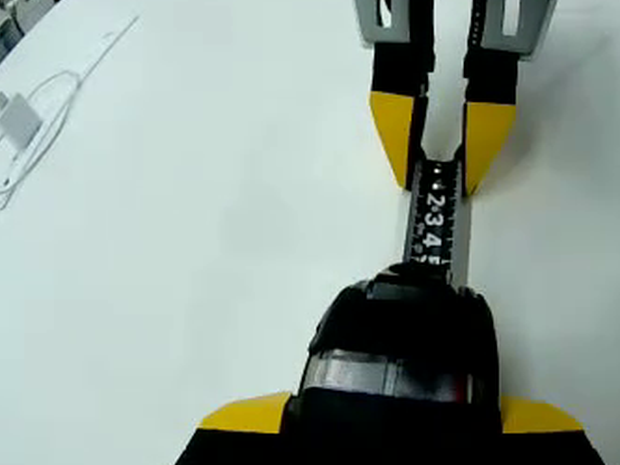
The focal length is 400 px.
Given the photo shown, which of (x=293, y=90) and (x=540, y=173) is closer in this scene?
(x=540, y=173)

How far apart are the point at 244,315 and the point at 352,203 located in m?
0.077

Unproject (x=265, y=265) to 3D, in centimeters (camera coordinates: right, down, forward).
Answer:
(-2.3, 1.6, 19.6)

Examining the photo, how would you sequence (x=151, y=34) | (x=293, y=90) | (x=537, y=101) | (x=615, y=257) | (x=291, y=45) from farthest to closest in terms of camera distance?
(x=151, y=34) → (x=291, y=45) → (x=293, y=90) → (x=537, y=101) → (x=615, y=257)

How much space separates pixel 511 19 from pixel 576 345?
0.242 meters

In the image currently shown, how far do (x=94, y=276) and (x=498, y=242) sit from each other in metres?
0.239

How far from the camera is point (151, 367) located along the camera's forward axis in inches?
7.38

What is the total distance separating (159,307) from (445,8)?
0.295 meters

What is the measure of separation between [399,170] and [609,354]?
0.131m

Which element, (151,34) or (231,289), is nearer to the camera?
(231,289)

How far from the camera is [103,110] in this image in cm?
33.2

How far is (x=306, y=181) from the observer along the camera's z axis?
0.214 m

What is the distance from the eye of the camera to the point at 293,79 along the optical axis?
26.4 cm

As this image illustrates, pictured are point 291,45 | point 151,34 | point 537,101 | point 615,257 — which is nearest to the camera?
point 615,257

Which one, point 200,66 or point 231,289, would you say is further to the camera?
point 200,66

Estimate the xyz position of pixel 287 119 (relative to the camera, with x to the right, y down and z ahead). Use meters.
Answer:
(-0.016, -0.070, 0.243)

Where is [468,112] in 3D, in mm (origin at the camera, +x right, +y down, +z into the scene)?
(65, -51, 151)

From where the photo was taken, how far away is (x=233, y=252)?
20.6 centimetres

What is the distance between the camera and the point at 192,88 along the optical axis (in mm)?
297

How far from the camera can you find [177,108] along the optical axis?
28.8 centimetres

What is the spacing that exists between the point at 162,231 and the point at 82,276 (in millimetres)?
72

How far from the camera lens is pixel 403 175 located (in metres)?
0.182

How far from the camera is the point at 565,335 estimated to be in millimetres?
138
